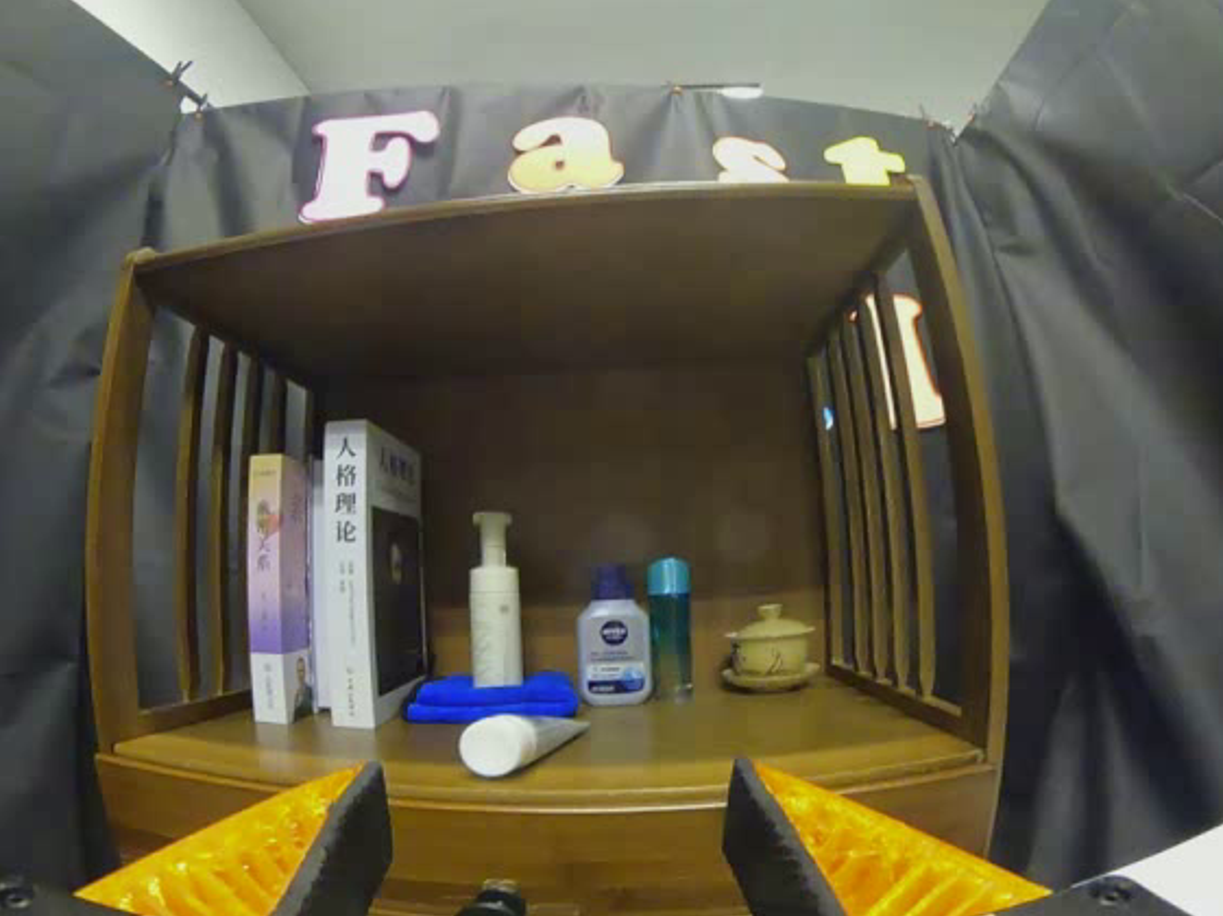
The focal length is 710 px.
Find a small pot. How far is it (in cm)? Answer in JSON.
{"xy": [775, 640], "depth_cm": 59.4}
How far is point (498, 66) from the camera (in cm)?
255.5
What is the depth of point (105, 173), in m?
1.118
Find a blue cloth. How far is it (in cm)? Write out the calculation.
Position in the image: (454, 698)
Endpoints: (410, 700), (576, 695)
Size in pixels = √((576 − 410)² + (700 − 695)²) = 166 px
Real size ≈ 13.4 cm
Distance from the camera = focal length × real size / size in pixels = 710 × 13.4 / 166 = 57.3 cm
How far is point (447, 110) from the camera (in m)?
1.868
